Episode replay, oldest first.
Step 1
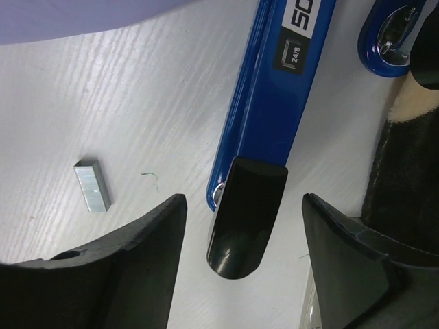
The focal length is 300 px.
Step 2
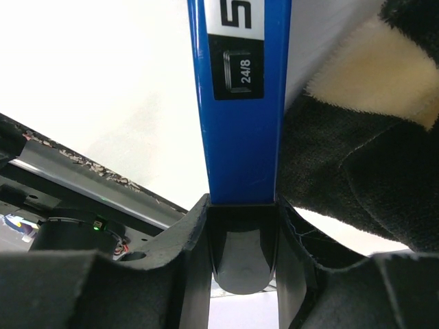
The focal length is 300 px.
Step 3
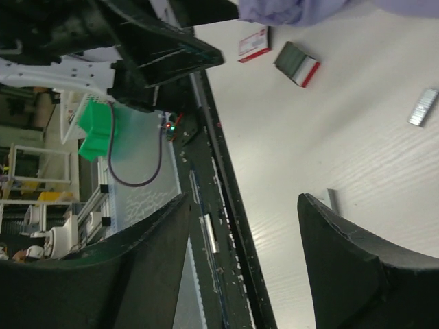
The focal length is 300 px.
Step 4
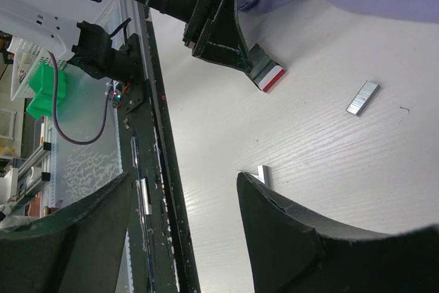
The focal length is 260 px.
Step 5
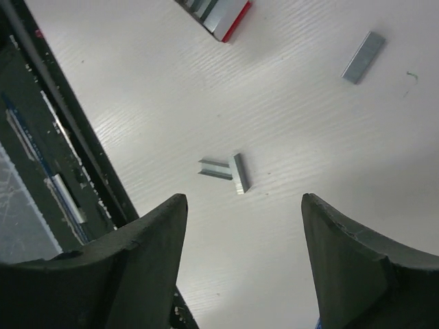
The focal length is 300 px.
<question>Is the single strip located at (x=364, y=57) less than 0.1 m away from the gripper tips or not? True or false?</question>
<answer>False.</answer>
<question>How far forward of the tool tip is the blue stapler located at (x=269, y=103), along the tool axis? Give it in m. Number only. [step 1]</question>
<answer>0.017</answer>
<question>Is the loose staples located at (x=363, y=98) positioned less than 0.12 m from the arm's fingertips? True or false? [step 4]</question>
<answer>False.</answer>
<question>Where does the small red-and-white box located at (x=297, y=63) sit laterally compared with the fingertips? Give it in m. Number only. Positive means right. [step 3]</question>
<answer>+0.071</answer>
